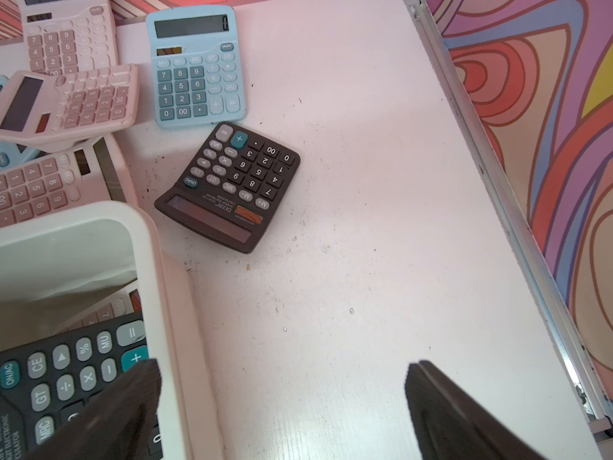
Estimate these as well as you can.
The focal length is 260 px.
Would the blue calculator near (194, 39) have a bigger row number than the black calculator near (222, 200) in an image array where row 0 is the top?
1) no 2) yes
1)
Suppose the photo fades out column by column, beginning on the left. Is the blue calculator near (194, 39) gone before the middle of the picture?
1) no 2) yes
2)
